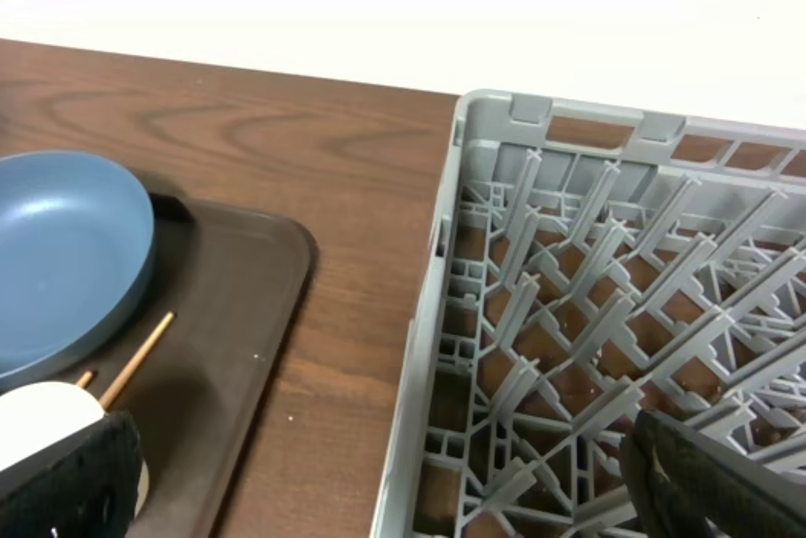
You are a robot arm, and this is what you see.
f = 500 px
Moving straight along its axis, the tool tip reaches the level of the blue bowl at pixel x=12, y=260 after 29 centimetres.
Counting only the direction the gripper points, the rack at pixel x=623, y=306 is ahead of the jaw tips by 18 centimetres.
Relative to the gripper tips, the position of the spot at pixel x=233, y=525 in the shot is lower.
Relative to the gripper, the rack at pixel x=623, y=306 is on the right.
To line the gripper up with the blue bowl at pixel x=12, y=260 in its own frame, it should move 29 centimetres left and 8 centimetres down.
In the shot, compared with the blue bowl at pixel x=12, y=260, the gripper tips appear lower.
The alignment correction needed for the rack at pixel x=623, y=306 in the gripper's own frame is 14 centimetres right and 6 centimetres down.
